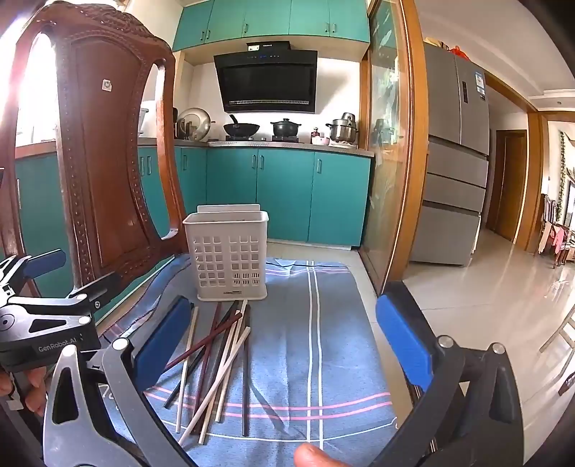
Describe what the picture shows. A gripper with blue pads reaches toward a group of sticks and a white plastic basket on a blue striped cloth, with cabinets, cookware and a fridge behind.
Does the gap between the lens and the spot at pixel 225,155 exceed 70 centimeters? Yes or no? yes
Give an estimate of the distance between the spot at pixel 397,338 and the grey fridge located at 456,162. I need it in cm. 179.7
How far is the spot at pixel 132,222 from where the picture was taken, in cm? 32.0
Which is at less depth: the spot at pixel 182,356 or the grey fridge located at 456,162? spot at pixel 182,356
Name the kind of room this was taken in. A kitchen
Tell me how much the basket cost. Can't tell from the photo
